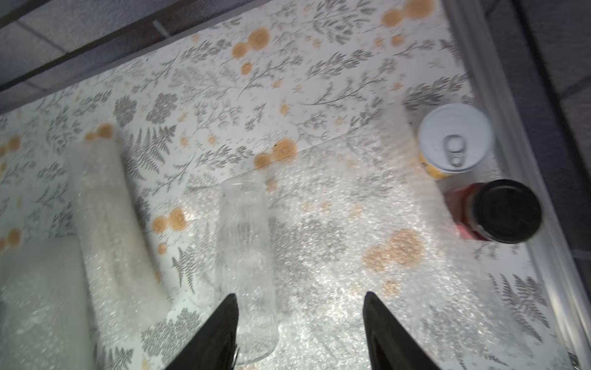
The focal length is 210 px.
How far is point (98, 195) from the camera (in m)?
0.329
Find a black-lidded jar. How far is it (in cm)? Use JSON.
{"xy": [498, 211], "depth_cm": 19.4}
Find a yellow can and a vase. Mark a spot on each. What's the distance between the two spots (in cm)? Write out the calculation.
Yellow can: at (454, 141), depth ≈ 23.2 cm
Vase: at (246, 256), depth ≈ 32.8 cm
Difference in the image plane ≈ 29.8 cm
Depth difference = 32.8 − 23.2 = 9.6 cm
Straight-line distance = √(difference in the image plane² + depth difference²) = √(29.8² + 9.6²) = 31.3 cm
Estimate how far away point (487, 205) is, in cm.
19.7
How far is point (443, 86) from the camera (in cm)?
30.0
